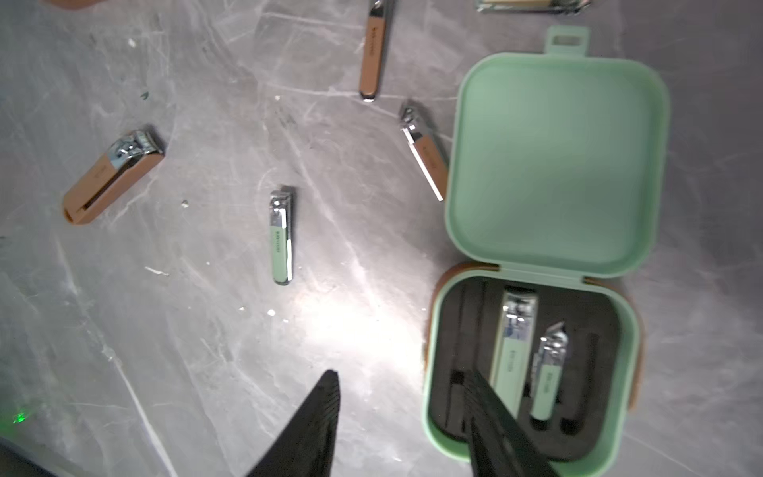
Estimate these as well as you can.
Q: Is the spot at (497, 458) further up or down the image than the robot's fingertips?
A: Down
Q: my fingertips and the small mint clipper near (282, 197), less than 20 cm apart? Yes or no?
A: Yes
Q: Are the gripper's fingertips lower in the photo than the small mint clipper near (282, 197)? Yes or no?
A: Yes
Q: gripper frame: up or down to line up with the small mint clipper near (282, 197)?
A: Up
